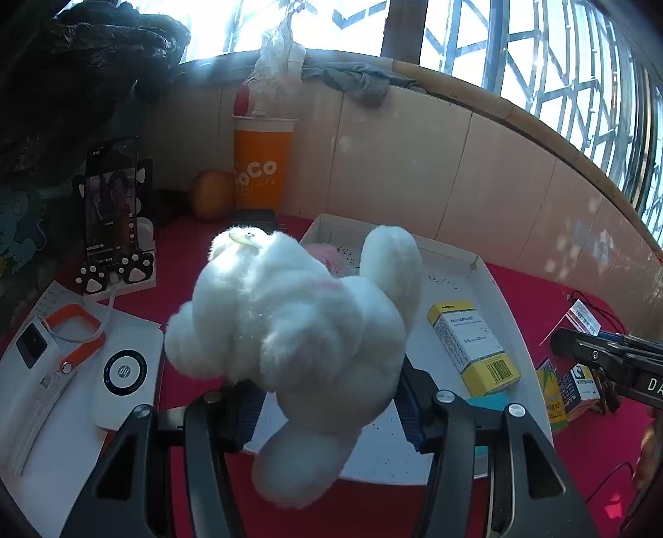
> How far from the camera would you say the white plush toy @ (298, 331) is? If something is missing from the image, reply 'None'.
6.4 cm.
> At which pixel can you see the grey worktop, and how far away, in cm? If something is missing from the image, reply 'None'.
None
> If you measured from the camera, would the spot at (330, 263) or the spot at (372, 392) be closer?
The spot at (372, 392).
